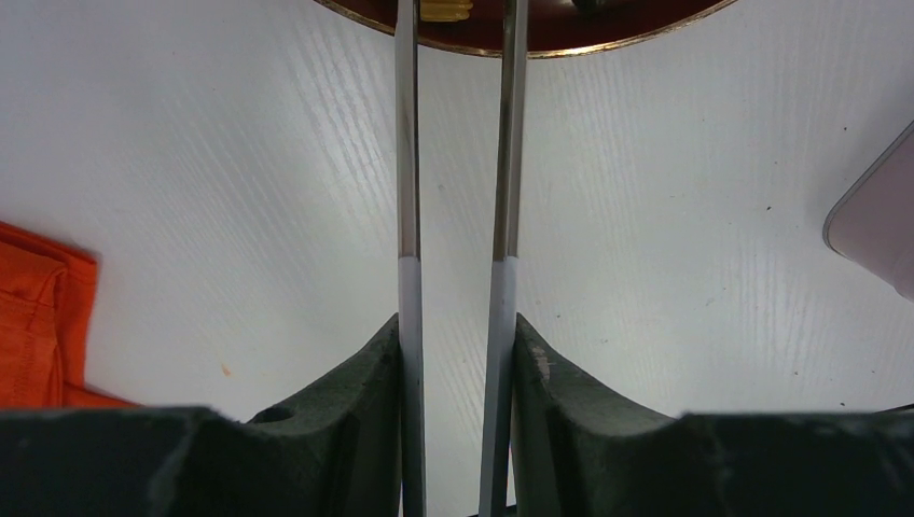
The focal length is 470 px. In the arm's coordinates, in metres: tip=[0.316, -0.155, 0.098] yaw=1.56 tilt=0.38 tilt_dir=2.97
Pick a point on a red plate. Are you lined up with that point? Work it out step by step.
Red plate: at (569, 32)
Spot straight below the gripper: (447, 210)
Error right in the picture ≈ 0.045 m
Error up in the picture ≈ 0.079 m
Picture right, in the arm's axes = (cos(yaw), sin(yaw)) = (cos(1.56), sin(1.56)) = (0.011, 1.000)
Picture up, in the arm's axes = (-sin(yaw), cos(yaw)) = (-1.000, 0.011)
Move = error right × picture right + error up × picture up = 0.045 × (0.011, 1.000) + 0.079 × (-1.000, 0.011) = (-0.079, 0.046) m
Goal = tip + move = (0.316, -0.155) + (-0.079, 0.046) = (0.237, -0.109) m
Distance to move = √((-0.079)² + 0.046²) = 0.091 m
Lined up (within 0.02 m)? 0.091 ≥ 0.02, so no
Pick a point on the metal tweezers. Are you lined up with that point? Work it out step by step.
Metal tweezers: at (502, 307)
Spot straight below the gripper: (447, 210)
Error right in the picture ≈ 0.009 m
Error up in the picture ≈ 0.025 m (measured parallel to the ground, though from here the point appears below the landing spot)
Picture right, in the arm's axes = (cos(yaw), sin(yaw)) = (cos(1.56), sin(1.56)) = (0.011, 1.000)
Picture up, in the arm's axes = (-sin(yaw), cos(yaw)) = (-1.000, 0.011)
Move = error right × picture right + error up × picture up = 0.009 × (0.011, 1.000) + 0.025 × (-1.000, 0.011) = (-0.025, 0.009) m
Goal = tip + move = (0.316, -0.155) + (-0.025, 0.009) = (0.291, -0.146) m
Distance to move = √((-0.025)² + 0.009²) = 0.027 m
Lined up (within 0.02 m)? 0.027 ≥ 0.02, so no
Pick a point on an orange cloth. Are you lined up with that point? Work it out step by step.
Orange cloth: at (45, 269)
Spot straight below the gripper: (447, 210)
Error right in the picture ≈ -0.181 m
Error up in the picture ≈ -0.015 m
Picture right, in the arm's axes = (cos(yaw), sin(yaw)) = (cos(1.56), sin(1.56)) = (0.011, 1.000)
Picture up, in the arm's axes = (-sin(yaw), cos(yaw)) = (-1.000, 0.011)
Move = error right × picture right + error up × picture up = -0.181 × (0.011, 1.000) + (-0.015) × (-1.000, 0.011) = (0.013, -0.181) m
Goal = tip + move = (0.316, -0.155) + (0.013, -0.181) = (0.329, -0.336) m
Distance to move = √(0.013² + (-0.181)²) = 0.181 m
Lined up (within 0.02 m)? 0.181 ≥ 0.02, so no
